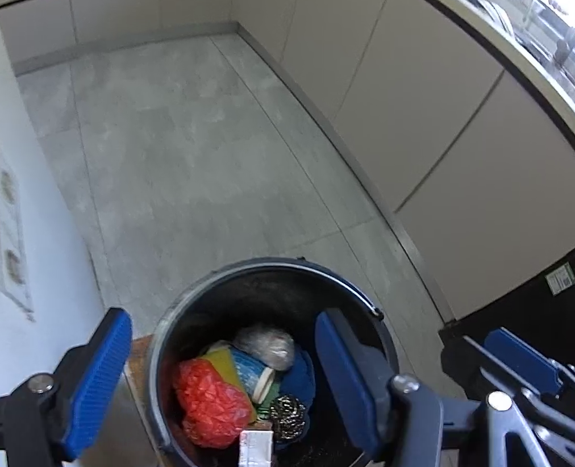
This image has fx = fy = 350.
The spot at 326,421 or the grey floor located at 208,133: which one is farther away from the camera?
grey floor located at 208,133

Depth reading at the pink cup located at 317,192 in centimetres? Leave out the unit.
Can't see any pink cup

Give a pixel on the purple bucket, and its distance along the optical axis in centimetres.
Purple bucket not found

